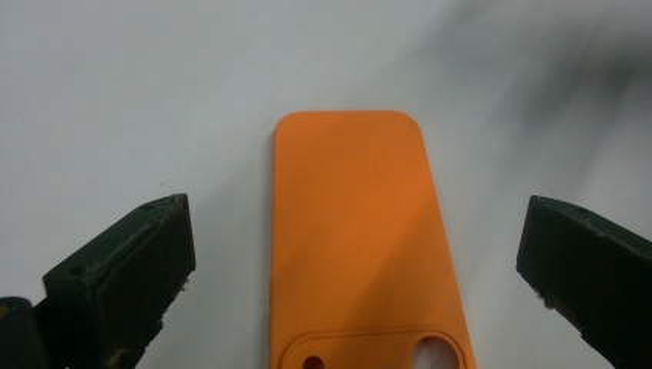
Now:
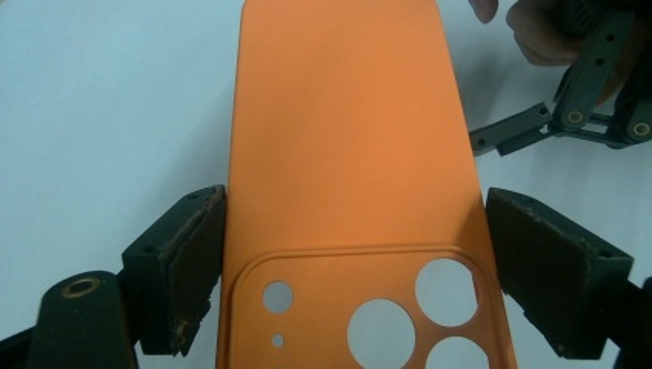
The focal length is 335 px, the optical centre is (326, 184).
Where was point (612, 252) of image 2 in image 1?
on the gripper
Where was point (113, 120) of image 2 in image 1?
[88, 58]
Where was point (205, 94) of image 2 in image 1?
[194, 47]
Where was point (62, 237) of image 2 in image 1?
out of view
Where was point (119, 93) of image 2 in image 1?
[105, 34]
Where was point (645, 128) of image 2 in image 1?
moved
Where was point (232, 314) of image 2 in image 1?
moved
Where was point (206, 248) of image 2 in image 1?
on the gripper
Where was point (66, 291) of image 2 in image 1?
on the gripper
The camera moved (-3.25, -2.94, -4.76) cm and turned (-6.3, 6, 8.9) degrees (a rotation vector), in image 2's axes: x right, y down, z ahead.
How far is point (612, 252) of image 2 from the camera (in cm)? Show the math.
Match in image 1: it moves with the camera, so can't triangulate
Estimated depth ~ 5.9 cm
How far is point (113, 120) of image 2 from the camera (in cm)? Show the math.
Match in image 1: (88, 58)
Lens distortion: small
Corrected for the turn = (88, 58) rotated by (6.3, -6, -8.9) degrees = (-5, 48)
Disparity in x = -5 - 113 = -118 px
Pixels from centre = -5 - 326 = -331 px
Depth = (focal length * move right - pixels from centre * move ahead) / disparity = (335 * (-3.25) - (-331) * (-4.76)) / (-118) = (-1088.75 - 1575.56) / (-118) = -2664.31 / (-118) = 22.6 cm
